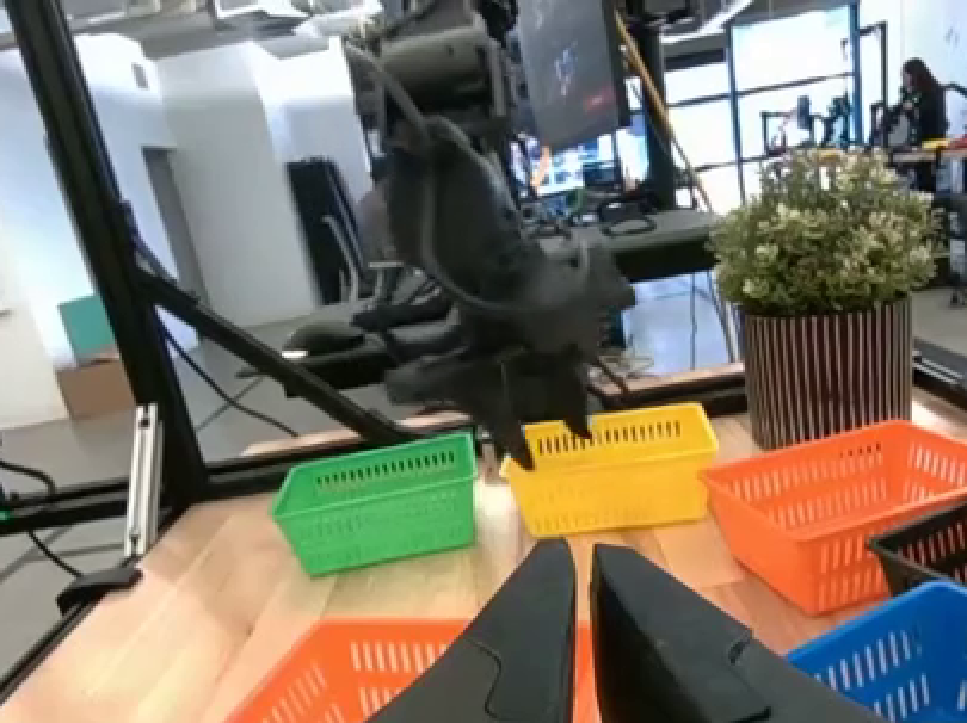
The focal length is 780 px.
[request] Measure the sideways offset of the yellow basket at 612,480 from the jaws. Use m. Leave out the unit. Positive means right.
[reply] 0.051
[request] Should you shift left or right to be lined up with the orange basket at 815,497?
[reply] right
[request] Is the fingertip distance to the blue basket at 946,659 shorter than 0.4 m? Reply YES or NO.
[reply] YES
